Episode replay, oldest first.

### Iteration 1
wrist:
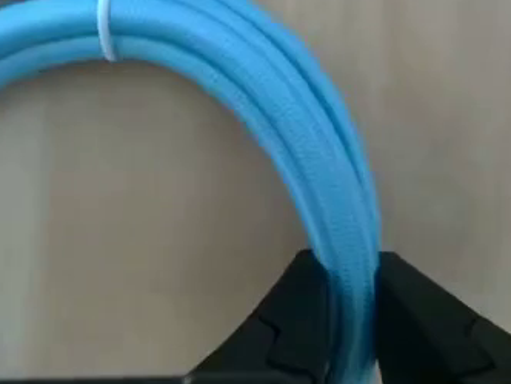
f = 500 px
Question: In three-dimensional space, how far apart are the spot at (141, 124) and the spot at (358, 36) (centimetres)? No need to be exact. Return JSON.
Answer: {"answer_cm": 5}

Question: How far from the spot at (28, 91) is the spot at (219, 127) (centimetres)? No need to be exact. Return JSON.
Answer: {"answer_cm": 4}


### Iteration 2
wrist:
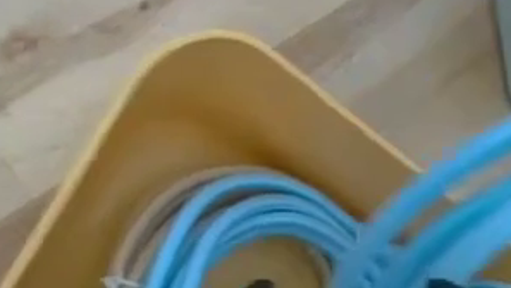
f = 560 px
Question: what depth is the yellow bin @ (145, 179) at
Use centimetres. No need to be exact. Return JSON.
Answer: {"answer_cm": 24}

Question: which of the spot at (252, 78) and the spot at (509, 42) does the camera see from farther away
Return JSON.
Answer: {"answer": "spot at (509, 42)"}

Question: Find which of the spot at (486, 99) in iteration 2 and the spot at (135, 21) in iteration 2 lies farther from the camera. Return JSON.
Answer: {"answer": "spot at (486, 99) in iteration 2"}

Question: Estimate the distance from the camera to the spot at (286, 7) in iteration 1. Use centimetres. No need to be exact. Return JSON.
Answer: {"answer_cm": 10}

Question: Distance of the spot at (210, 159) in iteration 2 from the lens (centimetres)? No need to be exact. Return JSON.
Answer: {"answer_cm": 25}

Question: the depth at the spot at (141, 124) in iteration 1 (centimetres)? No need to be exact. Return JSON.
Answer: {"answer_cm": 10}

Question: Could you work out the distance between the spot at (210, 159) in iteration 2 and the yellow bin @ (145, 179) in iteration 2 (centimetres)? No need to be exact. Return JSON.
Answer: {"answer_cm": 3}

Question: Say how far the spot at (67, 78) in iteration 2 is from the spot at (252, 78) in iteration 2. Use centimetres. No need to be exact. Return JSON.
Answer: {"answer_cm": 8}

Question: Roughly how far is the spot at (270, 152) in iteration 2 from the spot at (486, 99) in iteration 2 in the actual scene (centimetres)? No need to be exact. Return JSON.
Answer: {"answer_cm": 17}

